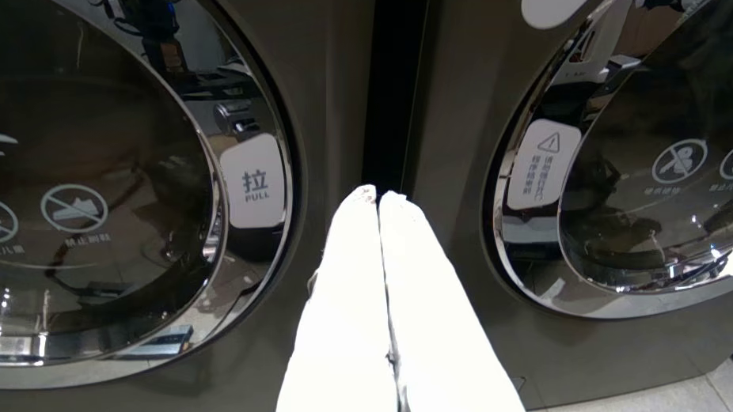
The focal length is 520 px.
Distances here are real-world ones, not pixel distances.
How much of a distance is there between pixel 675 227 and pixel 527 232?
0.202 meters

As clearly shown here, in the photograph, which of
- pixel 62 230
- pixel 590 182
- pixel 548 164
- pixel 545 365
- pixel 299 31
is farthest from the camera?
pixel 545 365

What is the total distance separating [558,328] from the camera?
71.3 cm

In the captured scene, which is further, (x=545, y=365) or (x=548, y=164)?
(x=545, y=365)

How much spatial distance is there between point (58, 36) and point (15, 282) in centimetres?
26.0

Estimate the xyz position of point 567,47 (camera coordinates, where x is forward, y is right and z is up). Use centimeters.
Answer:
(41.5, 15.2, 12.0)

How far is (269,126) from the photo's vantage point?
417 mm

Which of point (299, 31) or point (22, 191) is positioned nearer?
point (299, 31)

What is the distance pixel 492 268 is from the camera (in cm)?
59.1

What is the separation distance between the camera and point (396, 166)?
53.4 centimetres

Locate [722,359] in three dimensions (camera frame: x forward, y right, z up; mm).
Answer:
(933, 619, -269)

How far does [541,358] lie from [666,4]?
0.519 metres

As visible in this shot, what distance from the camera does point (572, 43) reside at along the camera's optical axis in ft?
1.359

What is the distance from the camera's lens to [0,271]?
455mm

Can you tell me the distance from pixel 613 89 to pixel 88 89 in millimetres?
412

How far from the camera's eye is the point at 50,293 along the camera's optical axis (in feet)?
1.608

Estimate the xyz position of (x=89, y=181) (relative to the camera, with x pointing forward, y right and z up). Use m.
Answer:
(0.418, -0.229, 0.021)

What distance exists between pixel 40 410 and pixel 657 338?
2.858 ft

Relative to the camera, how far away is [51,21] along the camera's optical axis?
12.96 inches

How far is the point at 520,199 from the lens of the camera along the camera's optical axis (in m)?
0.518

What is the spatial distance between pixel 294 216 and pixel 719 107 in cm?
40.4

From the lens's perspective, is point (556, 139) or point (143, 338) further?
point (143, 338)

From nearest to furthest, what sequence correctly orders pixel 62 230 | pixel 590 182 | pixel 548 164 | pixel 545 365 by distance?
pixel 62 230 < pixel 548 164 < pixel 590 182 < pixel 545 365
